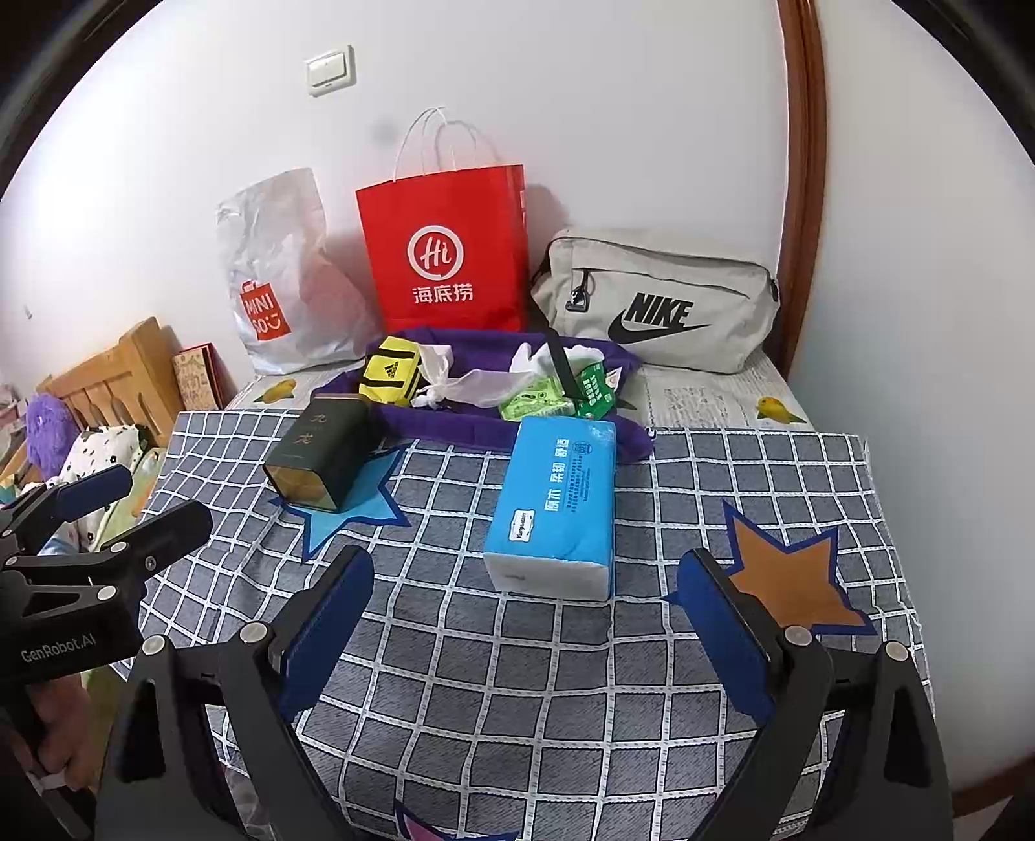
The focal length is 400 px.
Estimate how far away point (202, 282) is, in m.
0.642
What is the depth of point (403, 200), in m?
0.469
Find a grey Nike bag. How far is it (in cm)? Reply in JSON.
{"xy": [677, 305], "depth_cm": 49.4}
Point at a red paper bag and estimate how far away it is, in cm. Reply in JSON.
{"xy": [447, 240], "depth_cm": 50.3}
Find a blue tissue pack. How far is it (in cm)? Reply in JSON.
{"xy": [551, 532], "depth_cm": 27.0}
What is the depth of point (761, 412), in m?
0.453
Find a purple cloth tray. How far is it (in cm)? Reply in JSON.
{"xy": [461, 424], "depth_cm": 41.3}
